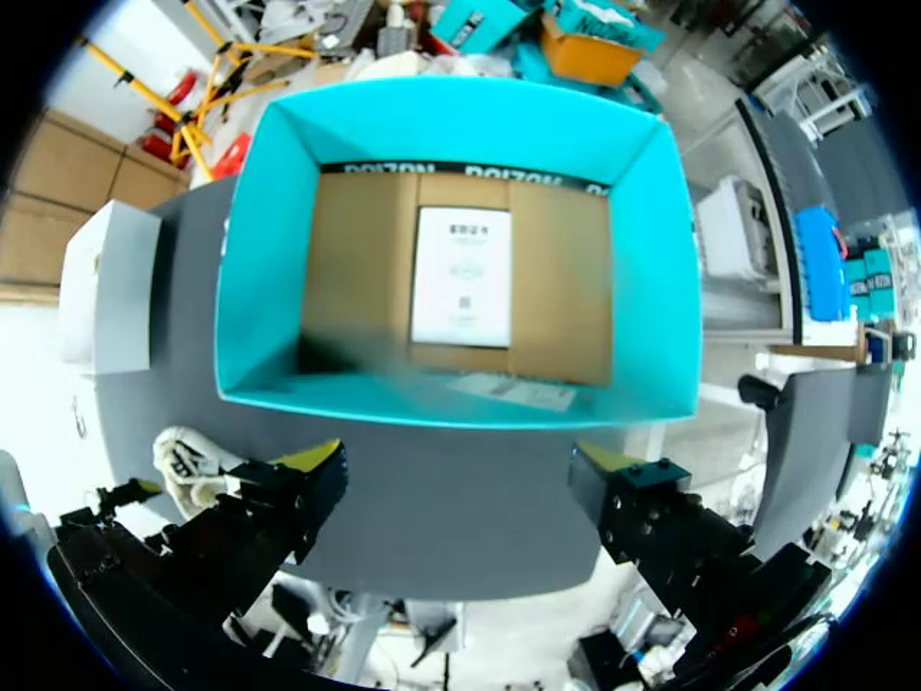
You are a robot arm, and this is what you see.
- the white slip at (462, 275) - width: 11 cm
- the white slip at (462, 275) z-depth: 35 cm
